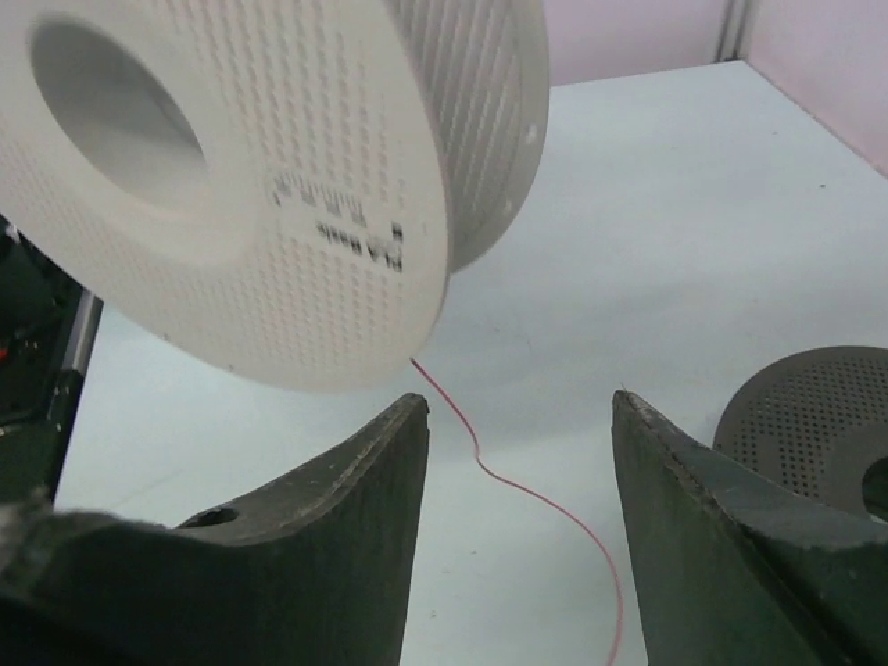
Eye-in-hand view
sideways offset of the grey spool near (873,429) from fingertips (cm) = right 18.3
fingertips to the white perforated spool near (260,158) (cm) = 9.0
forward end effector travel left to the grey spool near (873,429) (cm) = 7.6
